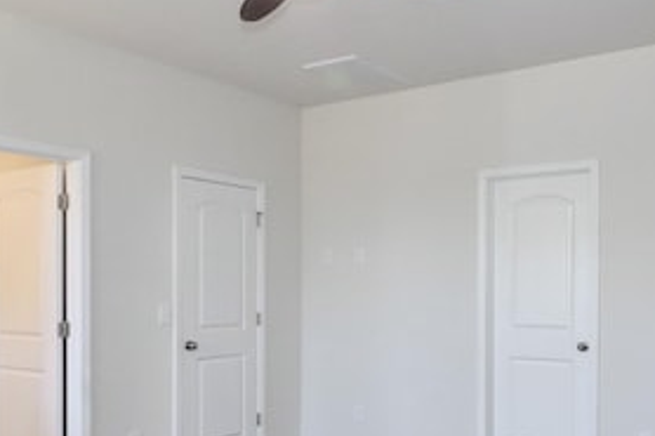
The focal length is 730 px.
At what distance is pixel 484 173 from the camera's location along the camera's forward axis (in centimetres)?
489

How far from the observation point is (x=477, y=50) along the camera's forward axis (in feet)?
14.4

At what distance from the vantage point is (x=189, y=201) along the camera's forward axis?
16.0 feet

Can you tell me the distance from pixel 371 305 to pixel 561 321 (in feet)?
4.70

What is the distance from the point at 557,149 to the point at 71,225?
296 centimetres

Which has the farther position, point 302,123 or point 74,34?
point 302,123

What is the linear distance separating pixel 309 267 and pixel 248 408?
1.19 meters

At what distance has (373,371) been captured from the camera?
530 centimetres

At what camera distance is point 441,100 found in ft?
16.8

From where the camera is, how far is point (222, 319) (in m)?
5.05

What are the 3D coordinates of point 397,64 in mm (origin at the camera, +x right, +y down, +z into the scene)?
(453, -952, 4688)

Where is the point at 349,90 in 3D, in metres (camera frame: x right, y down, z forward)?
(0.18, -0.89, 5.28)

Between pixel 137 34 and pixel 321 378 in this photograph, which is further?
pixel 321 378

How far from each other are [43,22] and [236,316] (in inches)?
86.1

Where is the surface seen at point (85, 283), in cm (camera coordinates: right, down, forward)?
(-135, 39, 423)

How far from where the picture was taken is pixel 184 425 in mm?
4719

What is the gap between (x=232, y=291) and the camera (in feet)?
16.8

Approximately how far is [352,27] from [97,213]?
1.79 meters

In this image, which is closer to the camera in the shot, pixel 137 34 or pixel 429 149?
pixel 137 34

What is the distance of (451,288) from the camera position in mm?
4974

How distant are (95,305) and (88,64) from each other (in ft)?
4.48
